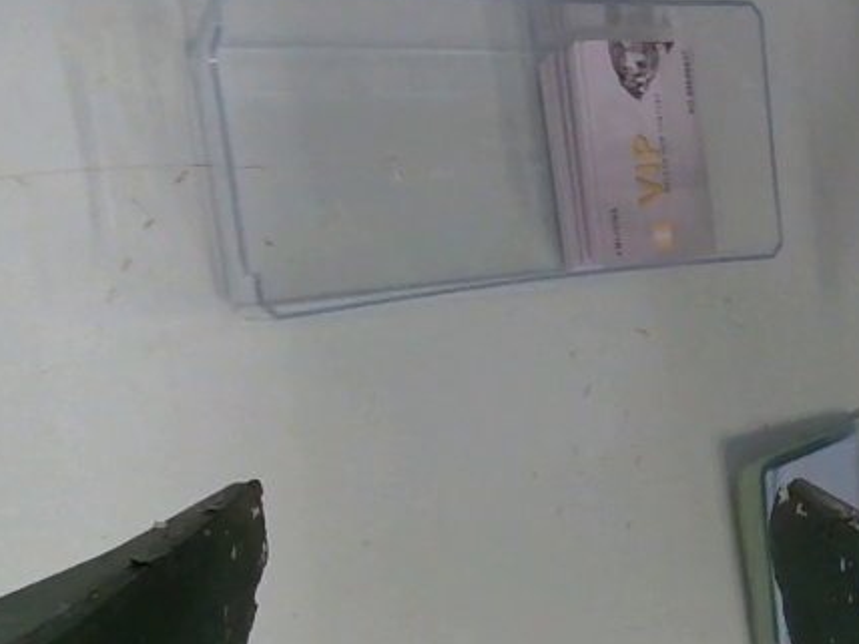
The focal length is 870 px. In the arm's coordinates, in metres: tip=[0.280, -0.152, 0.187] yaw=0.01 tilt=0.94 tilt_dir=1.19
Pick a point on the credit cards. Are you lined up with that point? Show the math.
Credit cards: at (631, 153)
Where the gripper would land, going straight down: (291, 435)
Error right in the picture ≈ 0.125 m
Error up in the picture ≈ 0.106 m
Picture right, in the arm's axes = (cos(yaw), sin(yaw)) = (cos(0.01), sin(0.01)) = (1.000, 0.010)
Picture up, in the arm's axes = (-sin(yaw), cos(yaw)) = (-0.010, 1.000)
Move = error right × picture right + error up × picture up = 0.125 × (1.000, 0.010) + 0.106 × (-0.010, 1.000) = (0.124, 0.107) m
New position = tip + move = (0.280, -0.152) + (0.124, 0.107) = (0.404, -0.045) m
Distance to move = √(0.124² + 0.107²) = 0.164 m
Lined up (within 0.02 m)? 0.164 ≥ 0.02, so no
